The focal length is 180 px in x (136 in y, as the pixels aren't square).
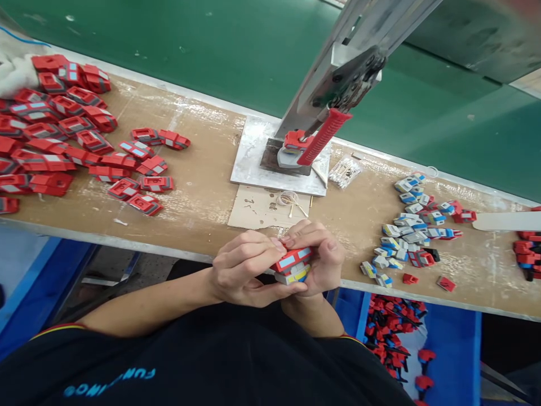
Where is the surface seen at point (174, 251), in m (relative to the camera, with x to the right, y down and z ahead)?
(-0.170, 0.114, 0.301)

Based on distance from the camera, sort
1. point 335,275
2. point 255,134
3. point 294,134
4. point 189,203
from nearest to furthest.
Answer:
1. point 335,275
2. point 294,134
3. point 189,203
4. point 255,134

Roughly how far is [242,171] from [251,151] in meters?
0.060

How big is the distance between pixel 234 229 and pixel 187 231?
85mm

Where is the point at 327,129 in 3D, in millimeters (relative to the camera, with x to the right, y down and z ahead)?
(63, -108, 200)

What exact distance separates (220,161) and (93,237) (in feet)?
0.908

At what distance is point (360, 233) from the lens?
404 millimetres

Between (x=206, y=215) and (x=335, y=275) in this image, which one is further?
(x=206, y=215)

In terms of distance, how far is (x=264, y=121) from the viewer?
1.236 ft

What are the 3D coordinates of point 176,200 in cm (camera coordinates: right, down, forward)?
(-17.4, -0.6, 31.5)

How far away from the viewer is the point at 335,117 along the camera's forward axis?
0.620ft

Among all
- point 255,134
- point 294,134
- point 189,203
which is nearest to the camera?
point 294,134

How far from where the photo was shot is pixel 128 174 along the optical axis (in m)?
0.292

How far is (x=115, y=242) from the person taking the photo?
0.280m

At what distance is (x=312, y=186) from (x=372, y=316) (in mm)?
603

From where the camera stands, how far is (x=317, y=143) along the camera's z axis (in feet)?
0.705

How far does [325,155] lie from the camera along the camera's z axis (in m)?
0.396

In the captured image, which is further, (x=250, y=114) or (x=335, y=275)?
(x=250, y=114)

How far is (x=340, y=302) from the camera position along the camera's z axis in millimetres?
570

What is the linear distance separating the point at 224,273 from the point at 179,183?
0.249 metres

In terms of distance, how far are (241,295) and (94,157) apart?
0.347 meters

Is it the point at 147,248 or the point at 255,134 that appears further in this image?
the point at 255,134

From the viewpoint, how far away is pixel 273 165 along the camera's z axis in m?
0.330
